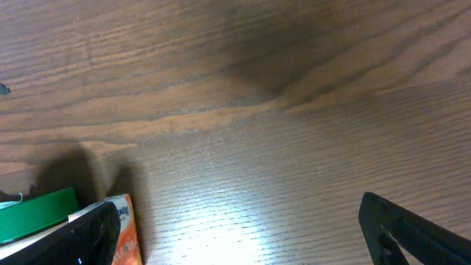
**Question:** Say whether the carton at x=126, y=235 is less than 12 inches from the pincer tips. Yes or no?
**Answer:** yes

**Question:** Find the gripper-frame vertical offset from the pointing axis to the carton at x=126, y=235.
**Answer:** 3.6 inches down

